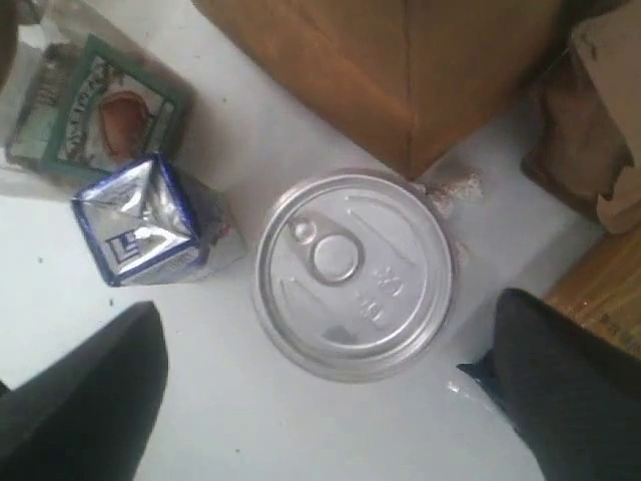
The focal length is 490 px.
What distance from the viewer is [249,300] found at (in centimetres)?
29.4

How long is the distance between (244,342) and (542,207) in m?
0.186

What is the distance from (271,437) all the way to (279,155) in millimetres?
164

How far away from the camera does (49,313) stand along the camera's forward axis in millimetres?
310

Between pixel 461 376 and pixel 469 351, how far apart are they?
14mm

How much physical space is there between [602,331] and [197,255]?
19.8cm

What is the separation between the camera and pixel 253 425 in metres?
0.283

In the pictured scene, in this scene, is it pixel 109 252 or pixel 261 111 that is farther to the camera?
pixel 261 111

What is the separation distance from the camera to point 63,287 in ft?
1.021

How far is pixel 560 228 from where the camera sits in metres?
0.274

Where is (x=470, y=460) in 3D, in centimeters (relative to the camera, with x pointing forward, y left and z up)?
(26.5, -8.0, -12.9)

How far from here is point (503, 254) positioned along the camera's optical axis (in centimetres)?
27.7

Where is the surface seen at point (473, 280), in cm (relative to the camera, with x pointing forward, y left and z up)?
(27.7, -8.6, -3.5)

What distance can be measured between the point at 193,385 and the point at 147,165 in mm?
145

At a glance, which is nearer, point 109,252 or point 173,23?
point 109,252

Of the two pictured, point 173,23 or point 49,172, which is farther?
point 173,23

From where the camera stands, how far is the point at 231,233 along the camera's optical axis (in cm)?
27.5

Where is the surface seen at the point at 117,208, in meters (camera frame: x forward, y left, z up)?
(0.210, 0.085, 0.004)

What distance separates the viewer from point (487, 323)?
0.273 meters

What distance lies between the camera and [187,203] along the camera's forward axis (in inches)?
8.38

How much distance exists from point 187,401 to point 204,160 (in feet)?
0.474
